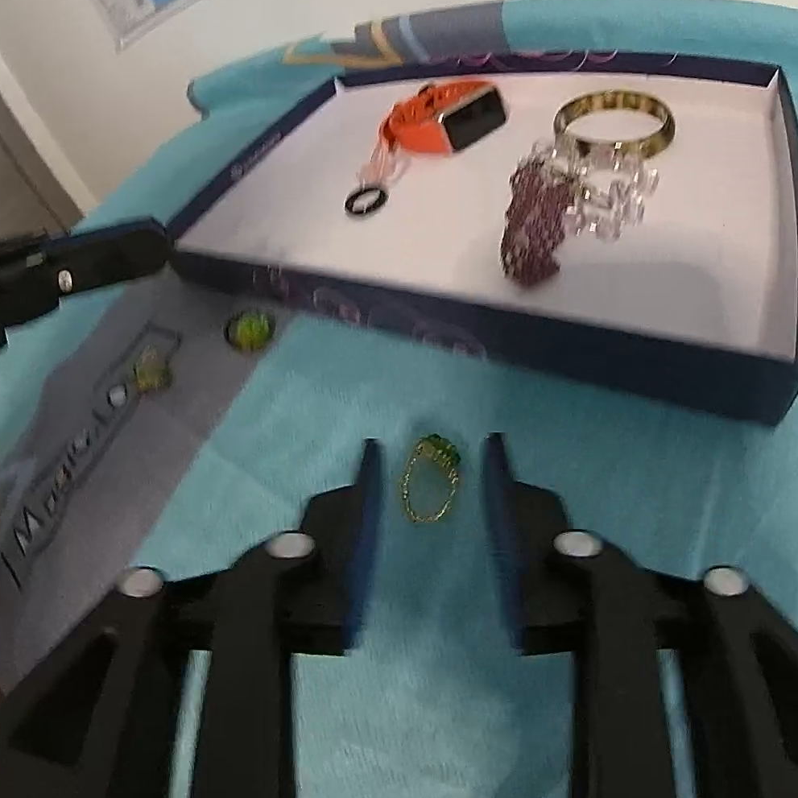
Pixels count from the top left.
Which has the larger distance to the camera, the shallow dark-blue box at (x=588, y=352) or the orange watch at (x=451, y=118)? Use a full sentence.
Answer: Measured from the camera, the farther of the shallow dark-blue box at (x=588, y=352) and the orange watch at (x=451, y=118) is the orange watch.
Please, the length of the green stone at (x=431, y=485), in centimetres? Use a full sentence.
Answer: At its longest, the green stone at (x=431, y=485) measures roughly 2.7 centimetres.
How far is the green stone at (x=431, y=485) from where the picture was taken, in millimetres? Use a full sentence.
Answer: The estimated depth of the green stone at (x=431, y=485) from the camera is 139 millimetres.
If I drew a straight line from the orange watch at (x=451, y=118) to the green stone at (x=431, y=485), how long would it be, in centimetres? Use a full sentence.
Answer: The distance separating the orange watch at (x=451, y=118) and the green stone at (x=431, y=485) is roughly 18.0 centimetres.
